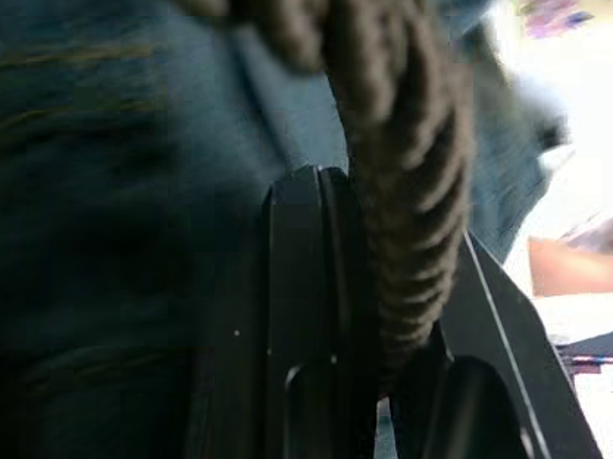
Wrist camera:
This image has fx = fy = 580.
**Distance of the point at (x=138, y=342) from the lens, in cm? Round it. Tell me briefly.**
From the viewpoint of this photo, the point at (x=138, y=342) is 8cm away.

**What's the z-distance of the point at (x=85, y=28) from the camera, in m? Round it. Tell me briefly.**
The distance from the camera to the point at (x=85, y=28) is 0.08m.

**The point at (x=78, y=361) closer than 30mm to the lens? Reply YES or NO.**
NO

